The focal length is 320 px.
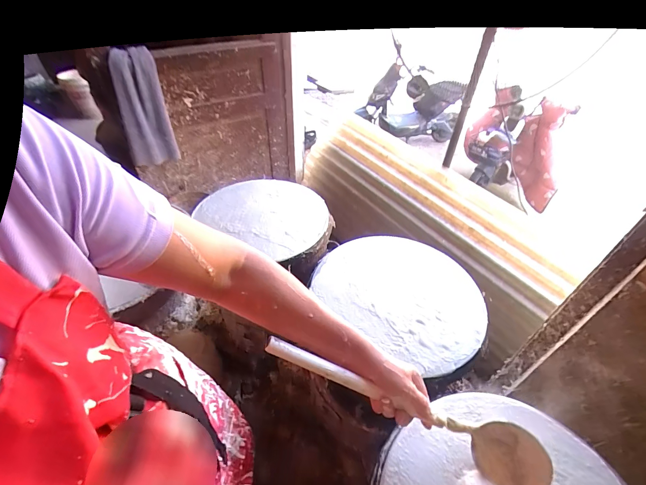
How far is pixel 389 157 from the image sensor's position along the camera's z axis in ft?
6.98

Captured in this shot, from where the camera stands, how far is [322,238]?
88.1 centimetres

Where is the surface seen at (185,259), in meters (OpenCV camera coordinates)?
(-0.133, 0.017, 0.310)

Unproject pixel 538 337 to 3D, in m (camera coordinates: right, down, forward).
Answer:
(0.638, 0.280, 0.942)

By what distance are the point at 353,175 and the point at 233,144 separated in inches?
32.99

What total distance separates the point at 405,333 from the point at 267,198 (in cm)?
63.2

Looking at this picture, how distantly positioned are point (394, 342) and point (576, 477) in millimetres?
316

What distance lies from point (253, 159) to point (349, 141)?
98.9 centimetres

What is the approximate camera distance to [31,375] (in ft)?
0.65

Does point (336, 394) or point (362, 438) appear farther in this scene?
point (362, 438)

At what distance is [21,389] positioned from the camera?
0.19 meters

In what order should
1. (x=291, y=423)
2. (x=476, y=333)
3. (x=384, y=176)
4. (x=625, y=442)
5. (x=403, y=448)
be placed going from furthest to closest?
(x=384, y=176) > (x=291, y=423) > (x=625, y=442) > (x=476, y=333) > (x=403, y=448)

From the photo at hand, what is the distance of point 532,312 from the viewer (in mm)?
1236

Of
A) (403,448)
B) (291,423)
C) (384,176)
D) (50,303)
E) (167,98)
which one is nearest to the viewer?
(50,303)

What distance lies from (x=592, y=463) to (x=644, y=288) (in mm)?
327

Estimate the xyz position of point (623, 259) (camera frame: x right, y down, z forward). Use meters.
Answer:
(0.662, 0.037, 0.701)

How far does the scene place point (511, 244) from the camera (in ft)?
4.57

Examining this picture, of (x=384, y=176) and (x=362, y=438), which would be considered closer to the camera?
(x=362, y=438)

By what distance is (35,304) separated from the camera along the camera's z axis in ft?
0.66

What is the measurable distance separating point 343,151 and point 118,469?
97.45 inches

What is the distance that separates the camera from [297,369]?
1011mm

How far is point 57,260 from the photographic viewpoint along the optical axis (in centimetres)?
21.4

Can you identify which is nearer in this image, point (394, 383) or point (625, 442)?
point (394, 383)
